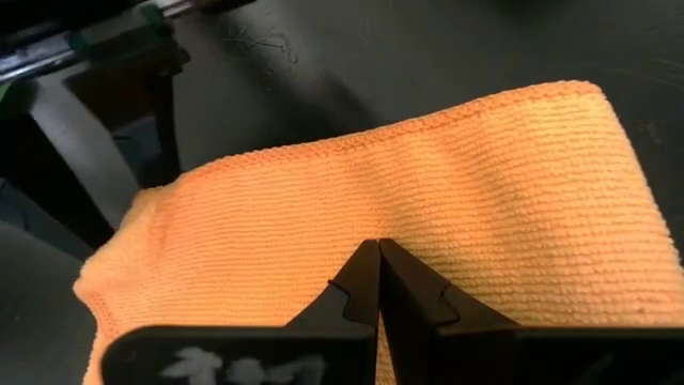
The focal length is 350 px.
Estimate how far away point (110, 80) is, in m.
0.119
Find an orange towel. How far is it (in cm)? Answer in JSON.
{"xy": [499, 182], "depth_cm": 8.7}
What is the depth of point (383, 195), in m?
0.101
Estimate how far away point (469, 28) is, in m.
0.119
